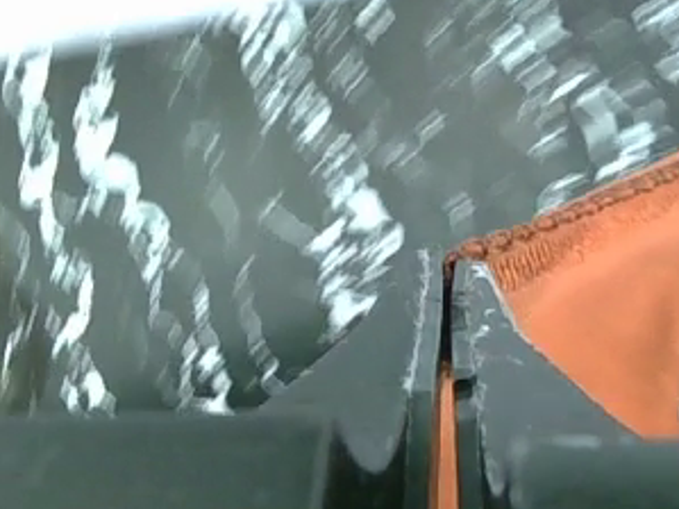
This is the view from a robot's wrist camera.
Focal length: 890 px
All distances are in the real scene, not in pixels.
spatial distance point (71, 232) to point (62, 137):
7.0 centimetres
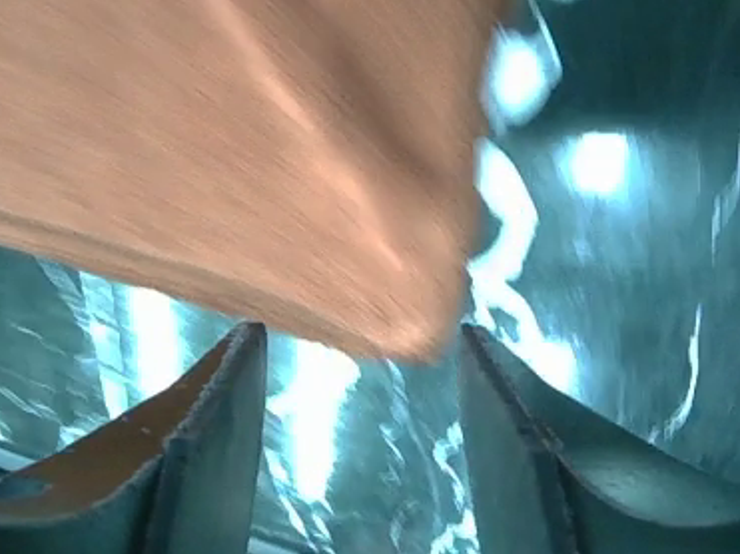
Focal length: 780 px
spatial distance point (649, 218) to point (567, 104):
3.4 centimetres
